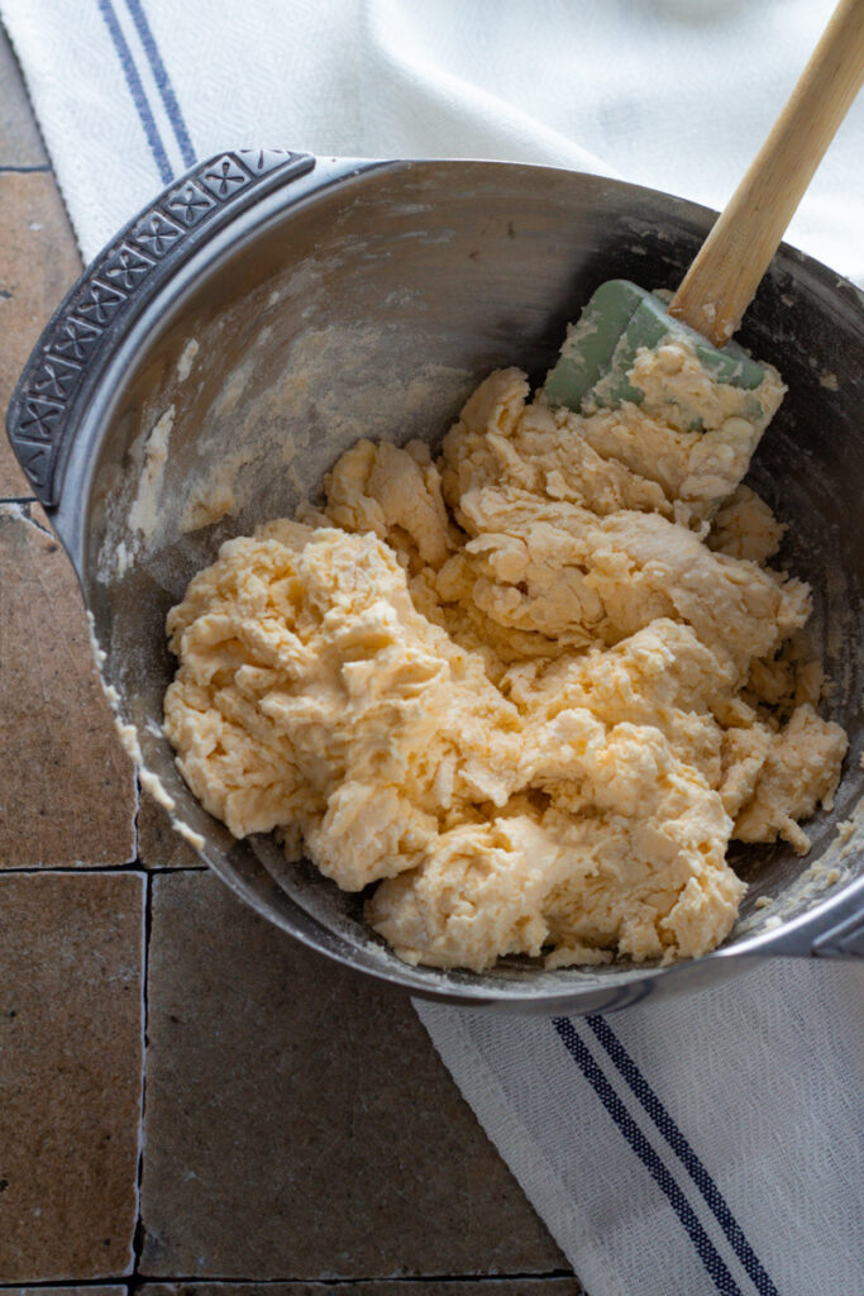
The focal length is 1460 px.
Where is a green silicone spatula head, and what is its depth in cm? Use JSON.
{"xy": [621, 343], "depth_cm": 44.4}
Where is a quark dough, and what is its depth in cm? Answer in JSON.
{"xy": [518, 681], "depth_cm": 44.0}
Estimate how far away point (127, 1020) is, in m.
0.46
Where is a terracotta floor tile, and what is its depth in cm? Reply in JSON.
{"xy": [305, 1118], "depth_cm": 45.5}
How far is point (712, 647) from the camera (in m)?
0.43
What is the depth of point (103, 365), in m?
0.39
